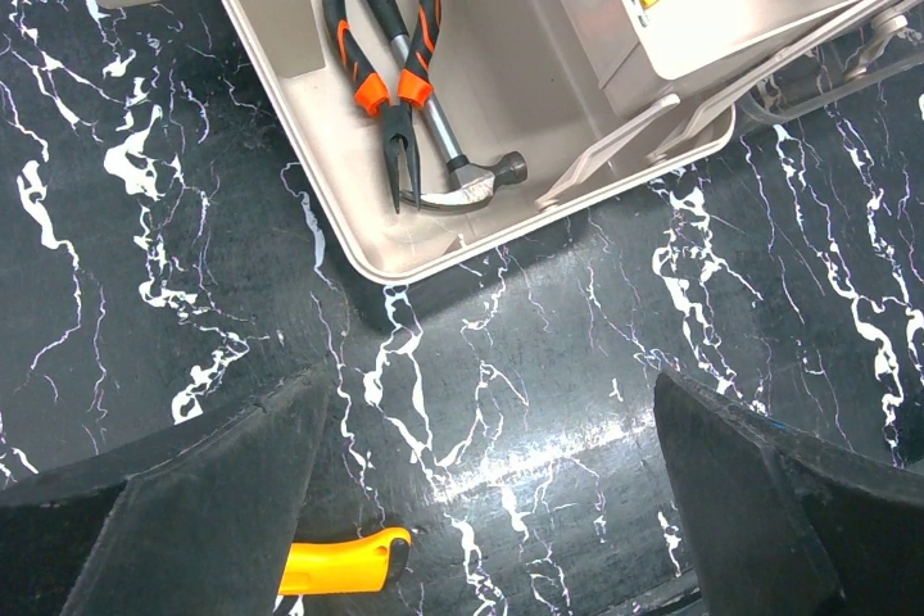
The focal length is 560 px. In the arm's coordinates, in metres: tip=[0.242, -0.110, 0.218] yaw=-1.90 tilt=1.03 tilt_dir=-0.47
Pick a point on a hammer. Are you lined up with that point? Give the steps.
Hammer: at (478, 180)
Spot straight below the gripper: (417, 383)
Offset right in the image ≈ 0.033 m
Offset up in the image ≈ 0.126 m
Image right, in the arm's axes = (cos(yaw), sin(yaw)) = (cos(-1.90), sin(-1.90)) = (-0.323, -0.946)
Image up, in the arm's axes = (-sin(yaw), cos(yaw)) = (0.946, -0.323)
Move = offset right * image right + offset up * image up = 0.033 * (-0.323, -0.946) + 0.126 * (0.946, -0.323) = (0.109, -0.072) m
Goal = tip + move = (0.242, -0.110) + (0.109, -0.072) = (0.351, -0.182) m
Length of the move = sqrt(0.109^2 + (-0.072)^2) = 0.131 m
Lined up (within 0.02 m)? 0.131 >= 0.02, so no
